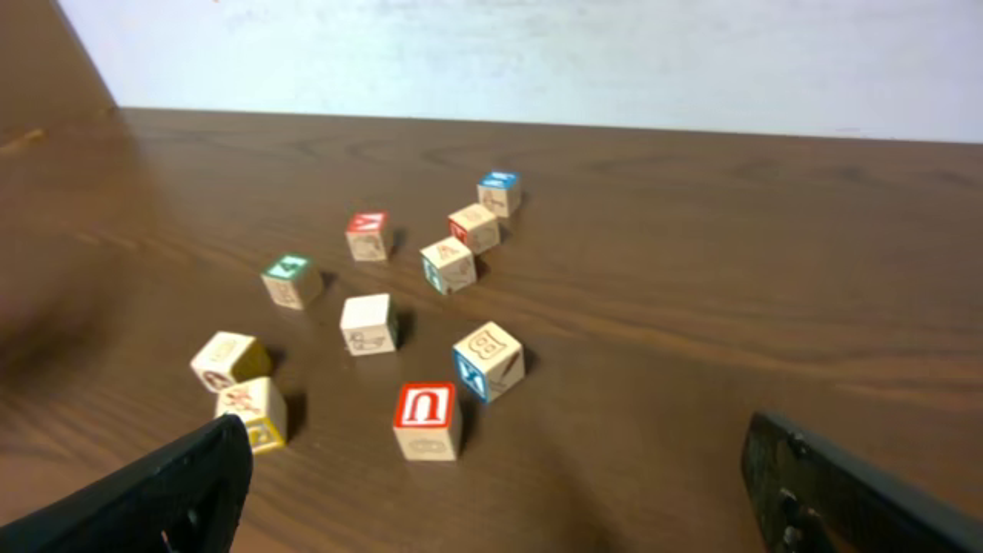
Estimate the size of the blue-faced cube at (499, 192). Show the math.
Physical size ≈ 3.9 cm
Edges: (499, 172), (499, 215)
Size in the image = 215 − 172 = 43 px
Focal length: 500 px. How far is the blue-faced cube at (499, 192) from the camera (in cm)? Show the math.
Depth = focal length × physical size / size in the image = 500 × 3.9 / 43 = 45.3 cm
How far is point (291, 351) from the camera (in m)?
0.352
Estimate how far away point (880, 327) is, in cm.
30.8
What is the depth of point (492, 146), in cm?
57.8
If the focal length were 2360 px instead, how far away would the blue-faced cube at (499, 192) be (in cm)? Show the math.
Depth = focal length × physical size / size in the image = 2360 × 3.9 / 43 = 214.0 cm
